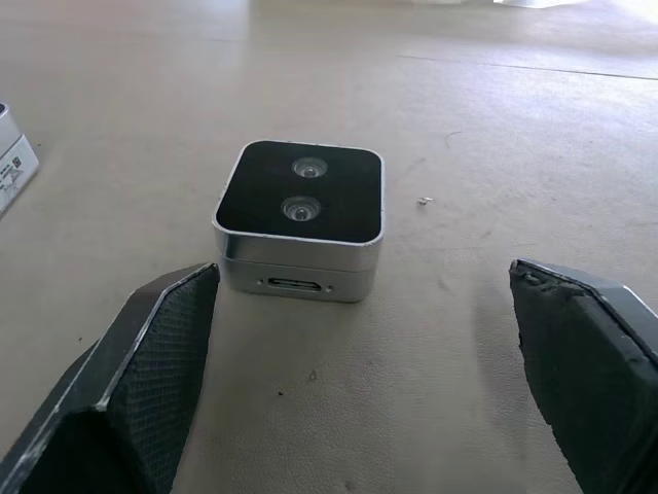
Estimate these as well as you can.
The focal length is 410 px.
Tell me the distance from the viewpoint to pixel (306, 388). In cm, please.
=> Roughly 9.5 cm.
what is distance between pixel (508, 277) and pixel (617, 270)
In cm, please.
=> Roughly 3.6 cm.
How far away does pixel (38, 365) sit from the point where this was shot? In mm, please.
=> Roughly 92 mm.
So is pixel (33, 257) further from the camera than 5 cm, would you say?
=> Yes.
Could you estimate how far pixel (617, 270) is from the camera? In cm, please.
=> Roughly 12.5 cm.
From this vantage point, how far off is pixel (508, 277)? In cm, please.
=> Roughly 12.1 cm.
